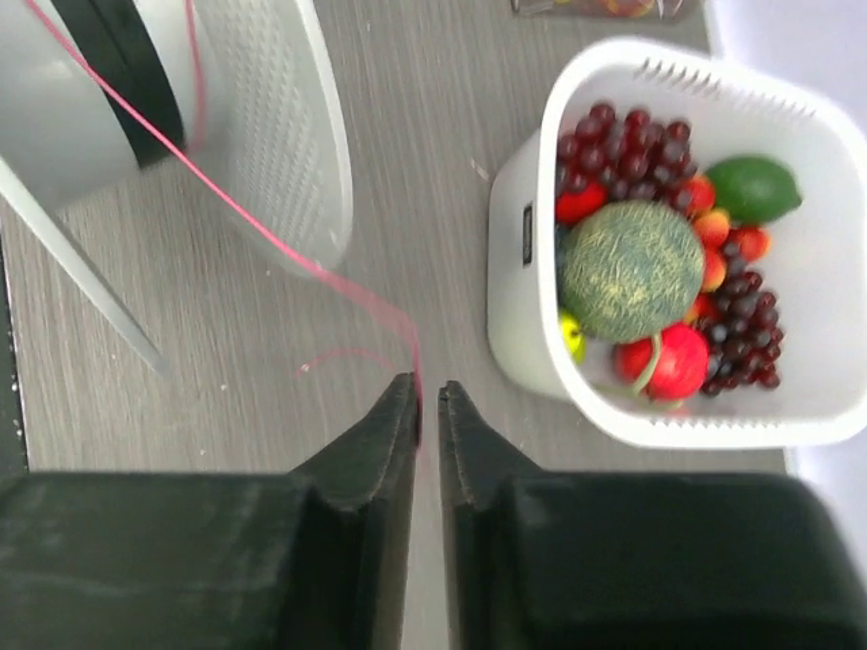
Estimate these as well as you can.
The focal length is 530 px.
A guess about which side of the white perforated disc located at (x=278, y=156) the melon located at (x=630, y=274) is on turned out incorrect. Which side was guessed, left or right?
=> left
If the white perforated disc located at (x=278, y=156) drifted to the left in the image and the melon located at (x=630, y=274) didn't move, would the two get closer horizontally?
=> no
